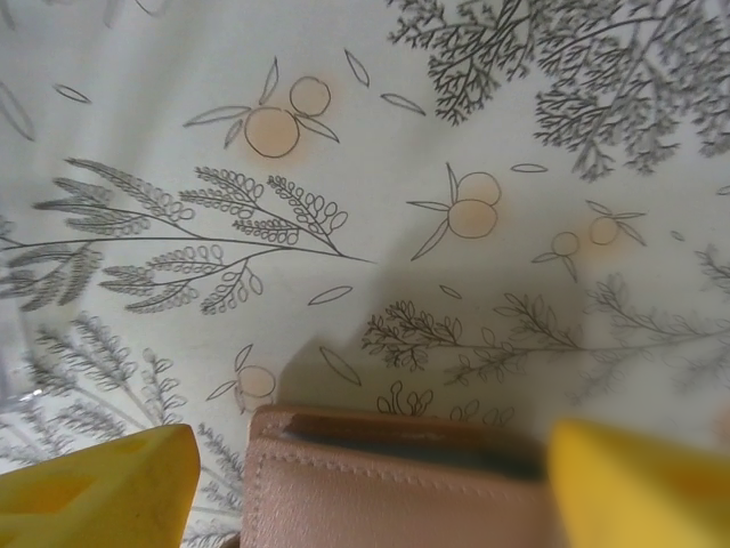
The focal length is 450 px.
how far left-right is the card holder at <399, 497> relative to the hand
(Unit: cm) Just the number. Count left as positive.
-0.6
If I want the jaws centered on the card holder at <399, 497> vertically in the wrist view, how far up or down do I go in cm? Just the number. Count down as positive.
1.4
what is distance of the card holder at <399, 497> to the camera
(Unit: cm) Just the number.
9.7
